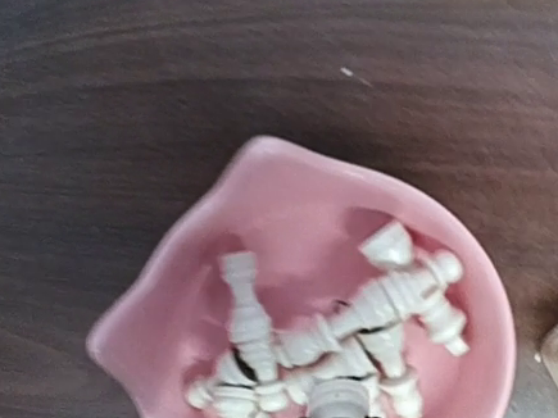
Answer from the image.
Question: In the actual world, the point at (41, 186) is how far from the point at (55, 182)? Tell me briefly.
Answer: About 0.8 cm, straight-line.

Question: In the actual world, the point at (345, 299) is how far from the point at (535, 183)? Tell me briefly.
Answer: About 10.0 cm, straight-line.

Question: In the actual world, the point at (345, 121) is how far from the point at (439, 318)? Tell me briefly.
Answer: About 8.8 cm, straight-line.

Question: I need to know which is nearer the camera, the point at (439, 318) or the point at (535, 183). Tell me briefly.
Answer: That's the point at (439, 318).

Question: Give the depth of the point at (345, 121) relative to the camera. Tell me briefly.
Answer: It's 17.7 cm away.

